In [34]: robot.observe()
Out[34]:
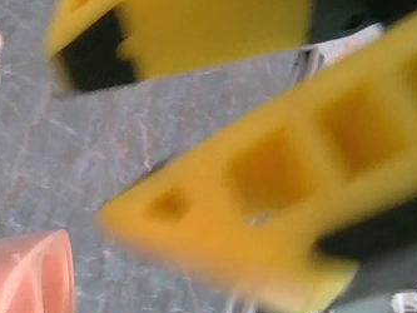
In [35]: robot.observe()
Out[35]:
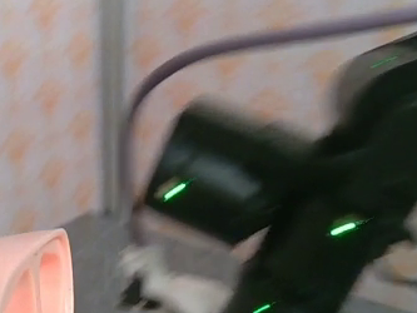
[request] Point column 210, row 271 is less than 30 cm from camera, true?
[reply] no
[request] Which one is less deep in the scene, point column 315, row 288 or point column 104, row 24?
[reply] point column 315, row 288
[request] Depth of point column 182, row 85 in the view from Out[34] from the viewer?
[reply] 43.3 cm
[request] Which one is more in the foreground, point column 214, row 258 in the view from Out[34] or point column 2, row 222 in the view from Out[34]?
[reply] point column 214, row 258 in the view from Out[34]
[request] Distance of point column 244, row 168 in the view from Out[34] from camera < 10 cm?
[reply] yes
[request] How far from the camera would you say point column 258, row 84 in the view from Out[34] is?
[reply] 55.7 cm
